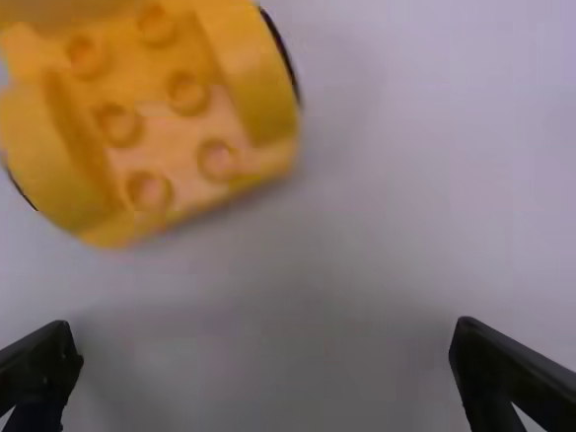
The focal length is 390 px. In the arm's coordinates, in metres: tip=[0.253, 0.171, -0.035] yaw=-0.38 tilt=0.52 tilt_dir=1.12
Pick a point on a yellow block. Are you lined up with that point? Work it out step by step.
Yellow block: pixel (147, 108)
Where the gripper would land: (263, 335)
Offset right in the image ≈ -0.024 m
Offset up in the image ≈ 0.052 m
Image right, in the arm's axes = (cos(yaw), sin(yaw)) = (cos(-0.38), sin(-0.38)) = (0.929, -0.371)
Image up, in the arm's axes = (-sin(yaw), cos(yaw)) = (0.371, 0.929)
Move = offset right · image right + offset up · image up = -0.024 · (0.929, -0.371) + 0.052 · (0.371, 0.929) = (-0.003, 0.057) m
Target = tip + move = (0.253, 0.171) + (-0.003, 0.057) = (0.250, 0.228) m
Length of the move = √((-0.003)² + 0.057²) = 0.057 m
Lined up (within 0.02 m)? 0.057 ≥ 0.02, so no
